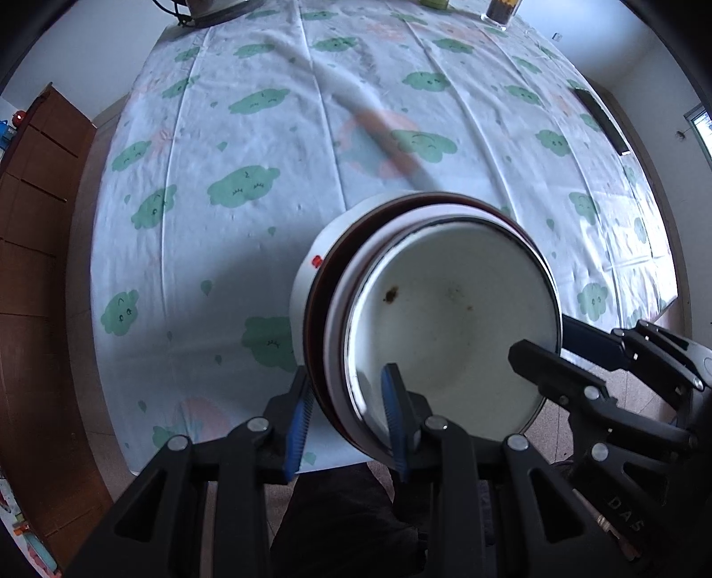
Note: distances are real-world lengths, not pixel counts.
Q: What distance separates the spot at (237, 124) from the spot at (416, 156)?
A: 19.4 cm
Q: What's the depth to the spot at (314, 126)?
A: 23.2 cm
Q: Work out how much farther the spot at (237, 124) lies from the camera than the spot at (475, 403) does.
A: 10.6 cm
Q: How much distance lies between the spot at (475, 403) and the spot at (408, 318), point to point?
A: 6.0 cm
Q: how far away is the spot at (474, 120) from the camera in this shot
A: 23.6 cm
